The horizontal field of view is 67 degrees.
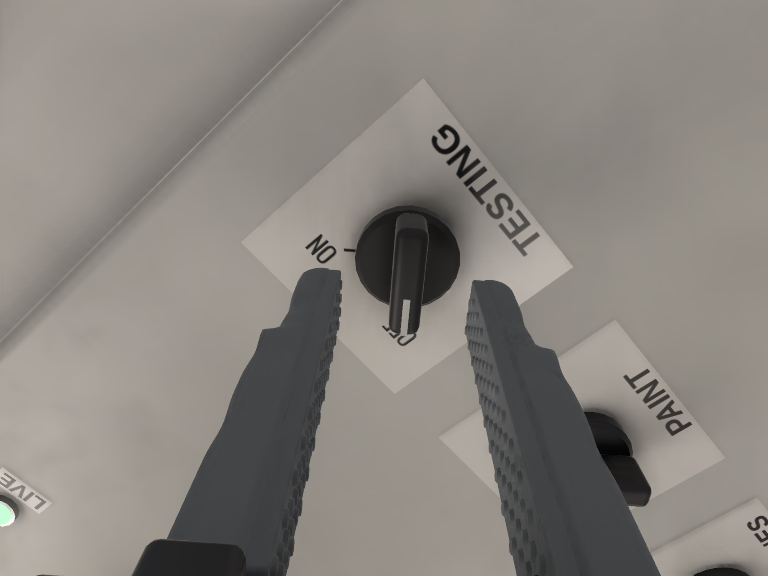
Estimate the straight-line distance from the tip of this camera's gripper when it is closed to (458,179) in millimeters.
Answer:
51

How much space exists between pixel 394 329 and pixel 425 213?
3.9 centimetres

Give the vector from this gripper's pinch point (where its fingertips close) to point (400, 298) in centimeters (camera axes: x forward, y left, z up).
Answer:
(1.4, 0.1, 0.0)

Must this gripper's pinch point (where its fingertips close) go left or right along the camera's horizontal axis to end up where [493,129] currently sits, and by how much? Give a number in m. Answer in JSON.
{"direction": "right", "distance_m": 0.029}

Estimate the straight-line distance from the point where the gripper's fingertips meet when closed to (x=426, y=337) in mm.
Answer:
54

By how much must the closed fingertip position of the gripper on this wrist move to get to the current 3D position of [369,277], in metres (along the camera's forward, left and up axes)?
(0.032, 0.011, 0.007)

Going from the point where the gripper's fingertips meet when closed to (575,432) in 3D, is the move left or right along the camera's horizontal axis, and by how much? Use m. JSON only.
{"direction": "right", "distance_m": 0.028}

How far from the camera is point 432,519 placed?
0.840ft

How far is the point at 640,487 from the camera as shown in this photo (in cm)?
21.2

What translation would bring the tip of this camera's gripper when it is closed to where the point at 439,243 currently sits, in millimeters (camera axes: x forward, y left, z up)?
(26, -13, 19)

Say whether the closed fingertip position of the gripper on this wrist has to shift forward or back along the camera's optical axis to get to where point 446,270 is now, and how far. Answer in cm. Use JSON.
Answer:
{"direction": "forward", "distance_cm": 3.0}

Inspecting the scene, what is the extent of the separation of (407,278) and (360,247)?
2.5 cm

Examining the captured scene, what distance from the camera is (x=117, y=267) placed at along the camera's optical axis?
0.21 m

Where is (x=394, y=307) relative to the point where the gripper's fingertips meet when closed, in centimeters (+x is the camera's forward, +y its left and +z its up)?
(1.6, 0.3, -0.2)

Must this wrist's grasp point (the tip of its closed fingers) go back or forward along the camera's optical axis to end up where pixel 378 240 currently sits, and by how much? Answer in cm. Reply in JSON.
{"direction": "forward", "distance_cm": 2.6}

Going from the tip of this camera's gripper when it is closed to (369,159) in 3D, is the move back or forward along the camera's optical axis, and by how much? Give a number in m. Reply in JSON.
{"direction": "forward", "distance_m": 0.024}

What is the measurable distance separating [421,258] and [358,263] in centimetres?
3.0

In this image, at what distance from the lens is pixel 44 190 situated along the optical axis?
334 millimetres

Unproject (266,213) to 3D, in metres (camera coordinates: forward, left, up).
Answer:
(0.201, 0.040, 0.026)

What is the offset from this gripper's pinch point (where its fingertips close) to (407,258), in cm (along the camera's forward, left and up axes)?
(0.8, -0.1, 1.3)
